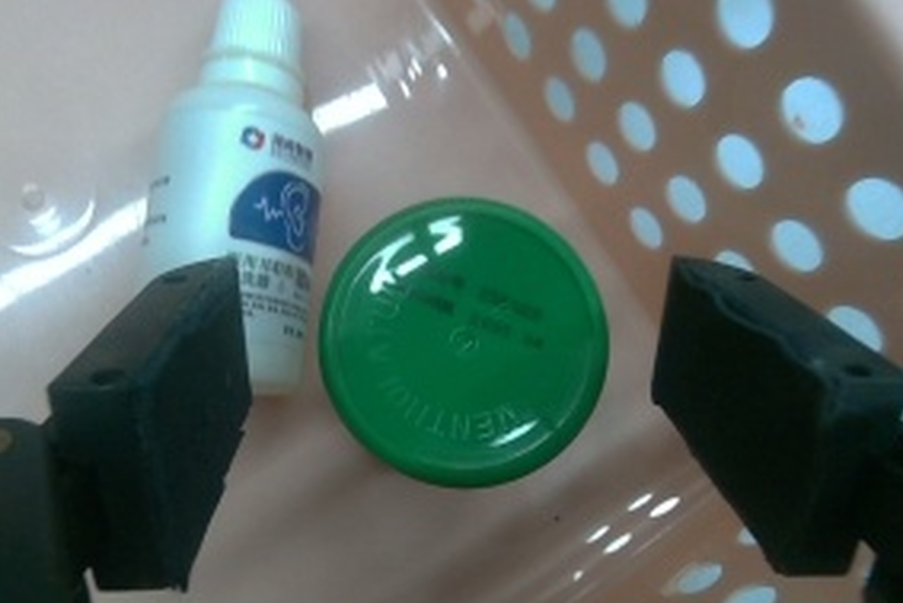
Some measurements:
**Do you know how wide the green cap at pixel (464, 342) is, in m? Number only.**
0.039

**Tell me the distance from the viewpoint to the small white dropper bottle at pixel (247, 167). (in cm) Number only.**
11.8

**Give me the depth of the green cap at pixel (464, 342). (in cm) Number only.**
9.5

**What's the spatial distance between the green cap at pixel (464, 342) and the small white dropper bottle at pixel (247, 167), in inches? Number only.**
2.1

